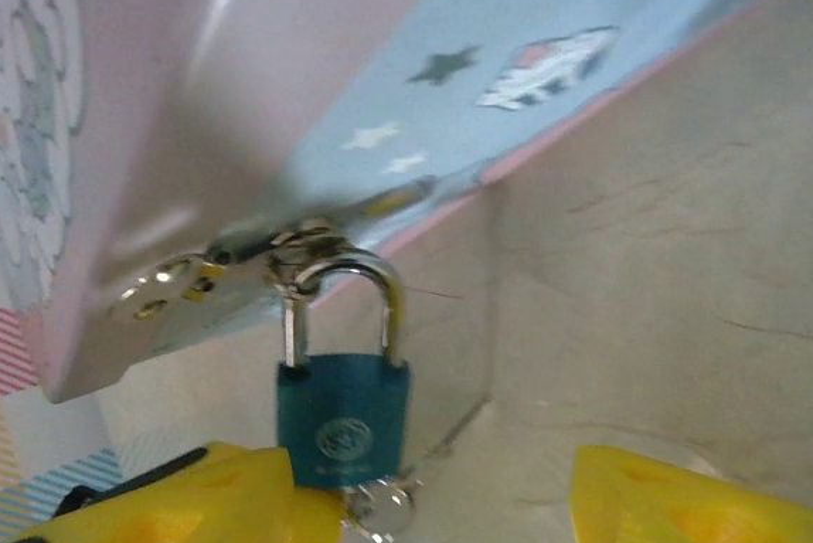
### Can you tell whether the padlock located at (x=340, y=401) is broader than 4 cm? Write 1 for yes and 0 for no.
0

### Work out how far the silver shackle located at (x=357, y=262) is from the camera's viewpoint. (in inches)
3.6 in

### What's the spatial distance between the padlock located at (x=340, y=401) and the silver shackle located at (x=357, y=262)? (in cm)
2.8 cm

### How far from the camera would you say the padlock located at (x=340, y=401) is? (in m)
0.102 m

